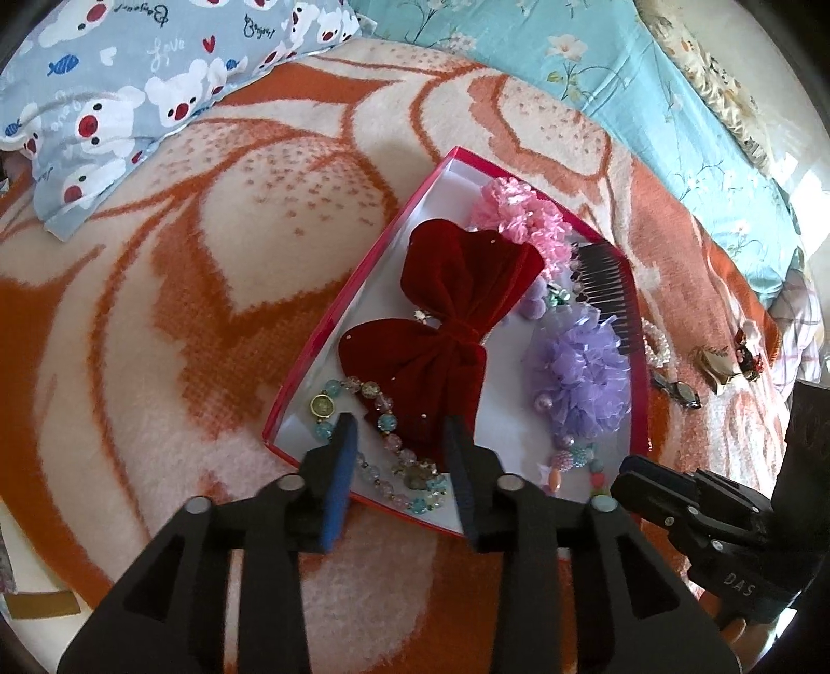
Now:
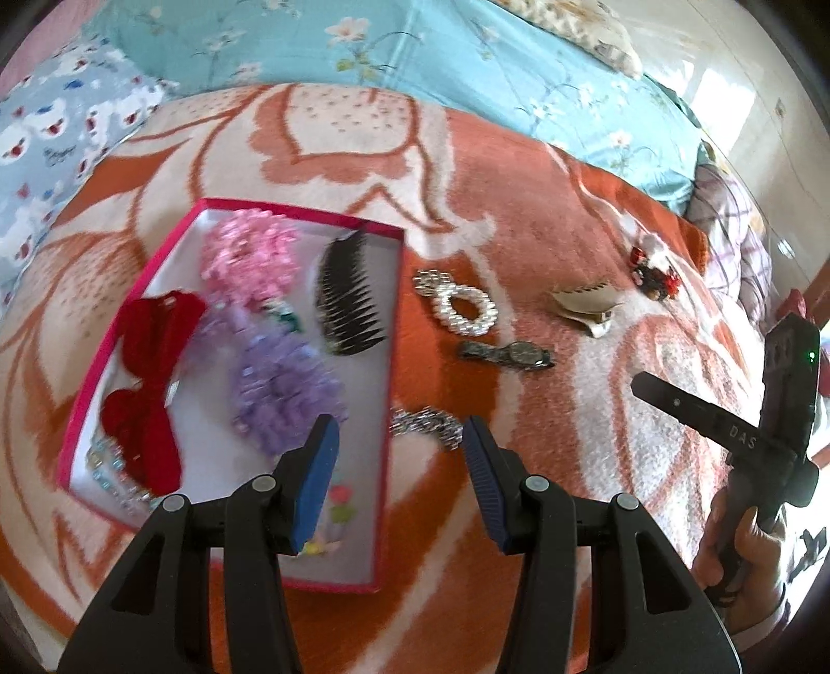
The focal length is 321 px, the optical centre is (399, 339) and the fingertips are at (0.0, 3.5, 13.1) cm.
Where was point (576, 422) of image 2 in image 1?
[709, 456]
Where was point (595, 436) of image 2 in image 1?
[717, 469]
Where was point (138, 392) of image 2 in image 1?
[438, 331]
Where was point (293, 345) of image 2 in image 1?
[610, 336]
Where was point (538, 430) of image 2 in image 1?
[691, 455]
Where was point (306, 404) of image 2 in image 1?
[612, 393]
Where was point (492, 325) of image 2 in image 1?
[666, 362]
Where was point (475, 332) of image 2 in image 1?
[657, 364]
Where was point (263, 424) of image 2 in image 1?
[584, 404]
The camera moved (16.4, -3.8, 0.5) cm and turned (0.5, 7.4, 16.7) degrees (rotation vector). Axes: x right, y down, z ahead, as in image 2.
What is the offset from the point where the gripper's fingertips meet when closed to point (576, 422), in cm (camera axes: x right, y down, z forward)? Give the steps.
In image 1: (709, 456)
Lens distortion: too large to triangulate
Depth: about 22.4 cm
Right of the camera: about 14.3 cm
Down from the camera: about 6.7 cm
From the fingertips = (right, down, depth) - fingertips = (14.3, 6.7, 22.4) - (0.0, 3.5, 13.1) = (14.3, 3.2, 9.3) cm
Would the fingertips close on that exact spot? no
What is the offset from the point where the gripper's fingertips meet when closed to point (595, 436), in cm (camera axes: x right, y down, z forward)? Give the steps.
In image 1: (717, 469)
Lens distortion: too large to triangulate
Depth: about 21.4 cm
Right of the camera: about 15.8 cm
Down from the camera: about 7.8 cm
From the fingertips = (right, down, depth) - fingertips = (15.8, 7.8, 21.4) - (0.0, 3.5, 13.1) = (15.8, 4.3, 8.3) cm
Would the fingertips close on that exact spot? no
